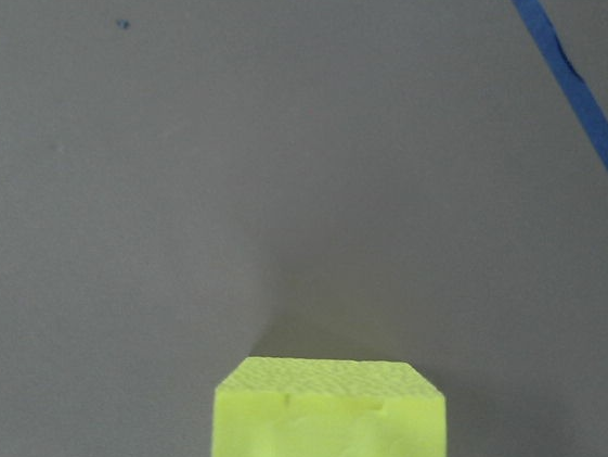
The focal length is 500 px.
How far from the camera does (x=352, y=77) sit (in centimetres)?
20.6

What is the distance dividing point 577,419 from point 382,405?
107 mm

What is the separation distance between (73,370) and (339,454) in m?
0.120

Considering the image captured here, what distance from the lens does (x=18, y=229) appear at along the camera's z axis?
0.203 m

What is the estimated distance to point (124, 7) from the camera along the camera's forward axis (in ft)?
0.693

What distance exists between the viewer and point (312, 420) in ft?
0.426

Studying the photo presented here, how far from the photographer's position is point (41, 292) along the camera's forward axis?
0.200 metres

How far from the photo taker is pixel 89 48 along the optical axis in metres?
0.210

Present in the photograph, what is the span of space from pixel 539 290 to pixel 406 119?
85 mm

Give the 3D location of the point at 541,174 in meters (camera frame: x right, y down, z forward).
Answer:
(0.095, -0.022, 0.199)

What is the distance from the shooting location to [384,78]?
0.205m

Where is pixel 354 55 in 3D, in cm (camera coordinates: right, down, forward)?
(2.1, -7.1, 20.6)

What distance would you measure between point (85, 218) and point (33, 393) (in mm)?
70

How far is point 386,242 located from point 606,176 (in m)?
0.092

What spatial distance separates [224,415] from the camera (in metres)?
0.131

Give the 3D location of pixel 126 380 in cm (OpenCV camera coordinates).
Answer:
(-6.9, 5.9, 19.6)

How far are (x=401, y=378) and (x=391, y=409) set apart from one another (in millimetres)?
30

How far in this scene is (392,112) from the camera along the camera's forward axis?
0.204 meters
